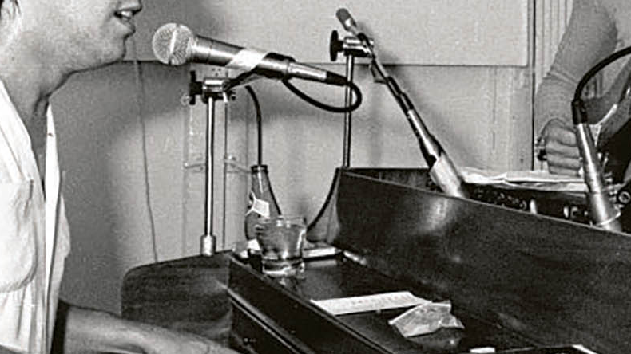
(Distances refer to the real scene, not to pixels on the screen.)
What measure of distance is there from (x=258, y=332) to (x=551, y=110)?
1079 millimetres

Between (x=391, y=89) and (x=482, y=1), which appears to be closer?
(x=391, y=89)

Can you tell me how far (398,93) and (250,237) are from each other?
69 centimetres

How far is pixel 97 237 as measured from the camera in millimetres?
4325

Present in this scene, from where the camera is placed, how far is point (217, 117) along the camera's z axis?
4.44m

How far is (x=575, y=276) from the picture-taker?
1950mm

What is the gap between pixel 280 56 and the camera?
3074 mm

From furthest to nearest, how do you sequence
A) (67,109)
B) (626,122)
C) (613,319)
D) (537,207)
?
(67,109) > (626,122) > (537,207) > (613,319)

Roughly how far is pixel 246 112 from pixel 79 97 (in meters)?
0.50

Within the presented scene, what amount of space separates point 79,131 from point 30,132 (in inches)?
75.0

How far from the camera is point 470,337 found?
83.7 inches

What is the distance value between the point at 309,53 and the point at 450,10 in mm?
469

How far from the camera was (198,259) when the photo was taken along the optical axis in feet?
10.2

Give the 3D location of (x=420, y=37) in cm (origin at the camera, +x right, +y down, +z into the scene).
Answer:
(32, -43, 447)

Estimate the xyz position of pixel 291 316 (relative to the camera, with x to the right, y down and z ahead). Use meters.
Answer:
(-0.04, 0.24, 2.50)

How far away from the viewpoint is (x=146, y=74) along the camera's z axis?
4.33 metres

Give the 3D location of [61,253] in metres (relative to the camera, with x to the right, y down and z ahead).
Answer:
(-0.43, 0.13, 2.51)

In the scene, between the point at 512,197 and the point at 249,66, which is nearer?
the point at 512,197

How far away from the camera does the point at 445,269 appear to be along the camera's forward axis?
7.91 feet

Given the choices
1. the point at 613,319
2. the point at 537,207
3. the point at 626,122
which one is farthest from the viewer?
the point at 626,122

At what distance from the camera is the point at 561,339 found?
1.97 meters

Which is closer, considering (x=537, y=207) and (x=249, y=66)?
(x=537, y=207)

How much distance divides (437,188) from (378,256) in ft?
0.59
